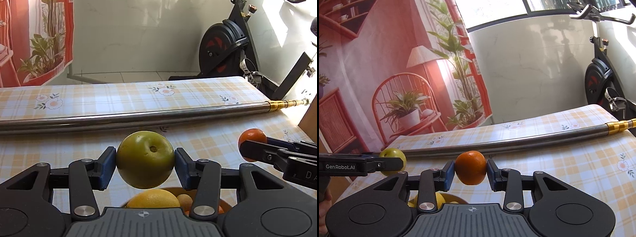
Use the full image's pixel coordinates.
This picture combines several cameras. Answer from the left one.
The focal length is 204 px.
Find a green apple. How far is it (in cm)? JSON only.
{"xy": [145, 159], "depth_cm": 12.9}
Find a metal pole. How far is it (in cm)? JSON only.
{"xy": [99, 120], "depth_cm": 34.7}
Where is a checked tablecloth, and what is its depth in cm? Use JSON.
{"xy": [94, 99], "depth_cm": 43.9}
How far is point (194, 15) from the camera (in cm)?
143.3
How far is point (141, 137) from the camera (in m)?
0.139
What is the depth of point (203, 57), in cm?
145.5
